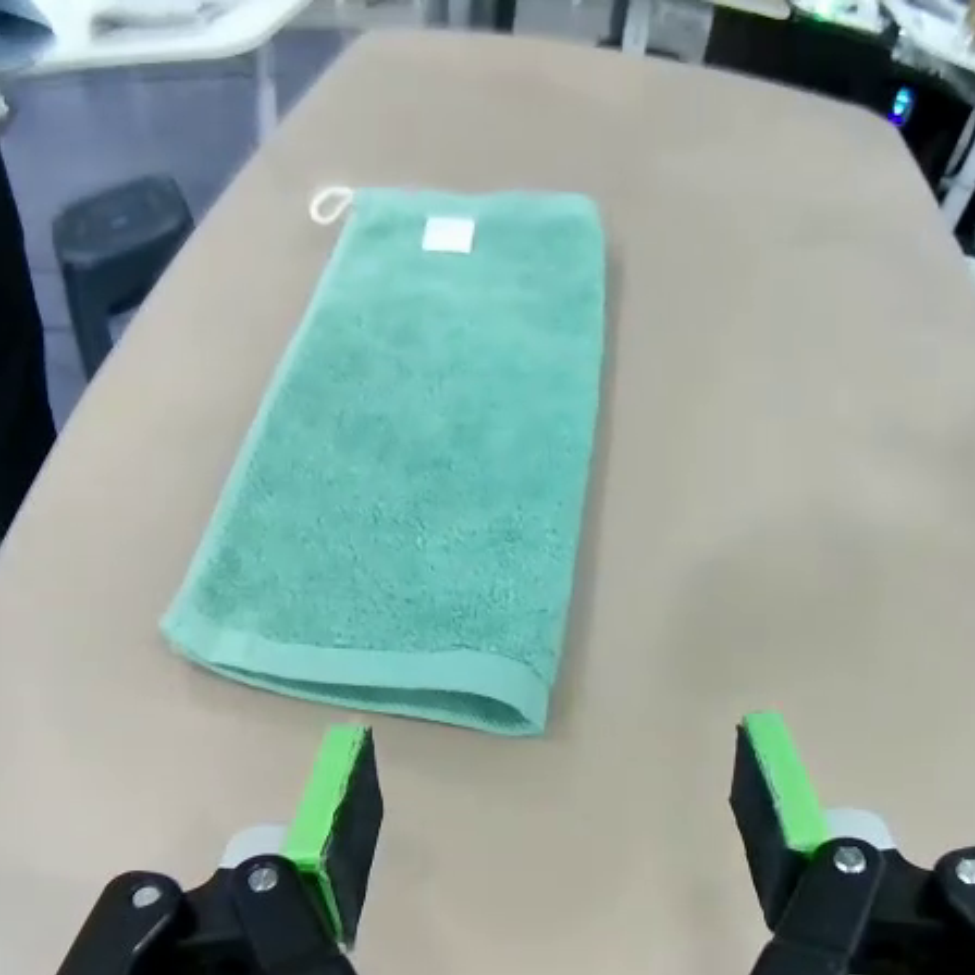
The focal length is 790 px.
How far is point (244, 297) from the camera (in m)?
0.449
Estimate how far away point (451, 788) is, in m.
0.299
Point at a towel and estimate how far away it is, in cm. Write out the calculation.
Pixel: (408, 447)
Edge pixels: (257, 413), (591, 473)
Apparent size = √((591 − 257)² + (473 − 413)²) = 339 px
Actual size ≈ 17.8 cm
Depth = focal length × actual size / apparent size = 790 × 17.8 / 339 = 41.5 cm
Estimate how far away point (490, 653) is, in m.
0.326
